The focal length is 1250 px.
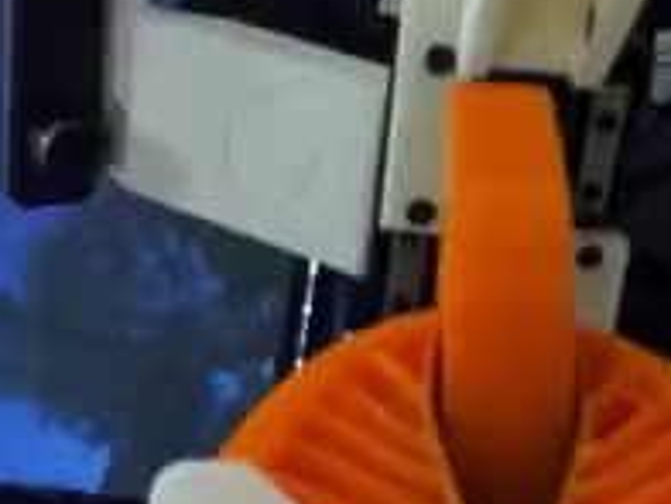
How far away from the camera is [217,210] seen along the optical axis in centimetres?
36.8

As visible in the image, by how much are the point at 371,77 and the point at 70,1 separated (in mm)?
93

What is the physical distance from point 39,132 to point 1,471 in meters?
2.255

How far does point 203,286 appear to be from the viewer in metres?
2.667

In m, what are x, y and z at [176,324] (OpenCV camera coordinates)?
(-0.321, 0.149, 2.638)

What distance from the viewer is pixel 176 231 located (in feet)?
8.897

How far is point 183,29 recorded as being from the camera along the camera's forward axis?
366 millimetres

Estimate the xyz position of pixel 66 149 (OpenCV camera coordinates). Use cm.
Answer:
(-7.8, -3.0, 38.0)

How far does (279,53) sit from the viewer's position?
1.157 feet

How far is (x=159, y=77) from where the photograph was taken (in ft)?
1.219

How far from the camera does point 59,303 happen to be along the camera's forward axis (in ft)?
8.690

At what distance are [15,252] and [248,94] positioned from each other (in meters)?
2.415

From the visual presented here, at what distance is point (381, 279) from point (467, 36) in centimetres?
8.4

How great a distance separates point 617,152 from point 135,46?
0.143 metres

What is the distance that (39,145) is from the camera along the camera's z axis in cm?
38.1

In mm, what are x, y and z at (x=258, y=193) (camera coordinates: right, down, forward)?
(-21, -16, 360)

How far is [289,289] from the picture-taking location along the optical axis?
2.664 meters

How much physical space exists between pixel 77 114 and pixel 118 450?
222.5 cm
